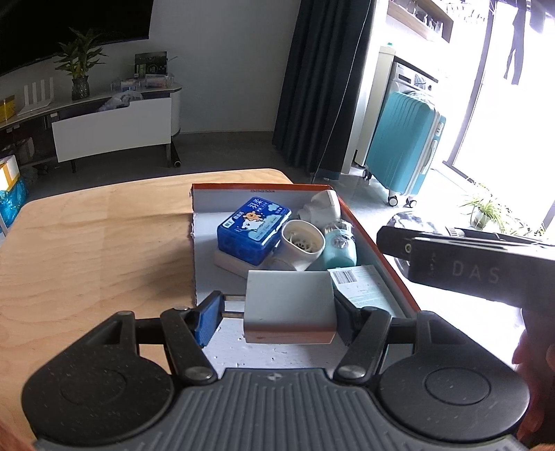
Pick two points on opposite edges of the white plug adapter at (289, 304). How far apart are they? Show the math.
True size: about 3.9 cm
Edges: (289, 343), (290, 271)
Apparent size = sqrt((290 - 289)^2 + (343 - 271)^2) = 72 px
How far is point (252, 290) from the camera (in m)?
0.132
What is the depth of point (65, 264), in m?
0.241
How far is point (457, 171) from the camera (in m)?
2.006
